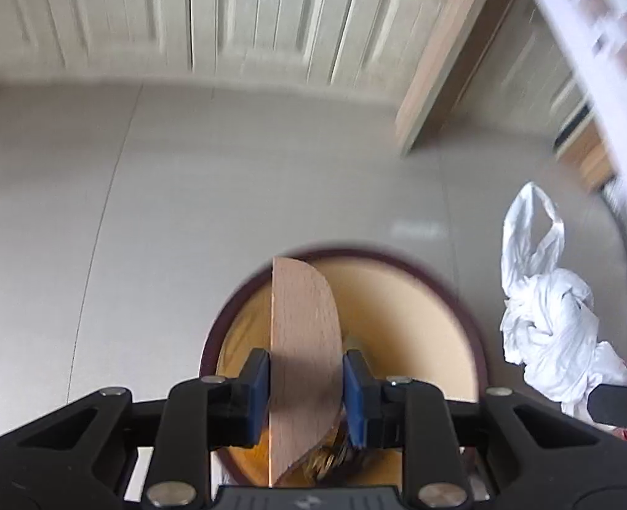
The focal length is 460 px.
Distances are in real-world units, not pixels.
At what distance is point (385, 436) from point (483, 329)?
0.919m

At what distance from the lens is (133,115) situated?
103.6cm

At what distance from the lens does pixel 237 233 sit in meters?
0.946

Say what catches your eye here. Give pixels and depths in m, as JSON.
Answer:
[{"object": "floor", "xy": [62, 248], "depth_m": 0.866}, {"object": "flat wooden lid", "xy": [303, 359], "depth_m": 0.145}, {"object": "round bin", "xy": [431, 316], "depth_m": 0.417}, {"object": "bag", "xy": [554, 328], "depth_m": 0.210}]

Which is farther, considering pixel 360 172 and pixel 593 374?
pixel 360 172

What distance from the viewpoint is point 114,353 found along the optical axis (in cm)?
79.6

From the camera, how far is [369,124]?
1.130 m

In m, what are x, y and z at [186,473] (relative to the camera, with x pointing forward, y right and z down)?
(0.067, -0.020, 0.036)

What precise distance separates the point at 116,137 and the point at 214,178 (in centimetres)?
27.5

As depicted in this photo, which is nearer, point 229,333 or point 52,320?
point 229,333

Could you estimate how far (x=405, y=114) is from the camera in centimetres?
106.9

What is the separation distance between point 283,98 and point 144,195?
1.420 ft

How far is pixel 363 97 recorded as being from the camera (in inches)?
44.65

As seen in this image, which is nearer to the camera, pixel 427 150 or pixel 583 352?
pixel 583 352

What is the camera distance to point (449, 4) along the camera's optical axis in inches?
31.55

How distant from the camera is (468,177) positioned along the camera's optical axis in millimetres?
1111

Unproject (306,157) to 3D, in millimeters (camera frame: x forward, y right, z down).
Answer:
(1054, -17, -225)

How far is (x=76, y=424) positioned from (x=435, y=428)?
0.072 meters
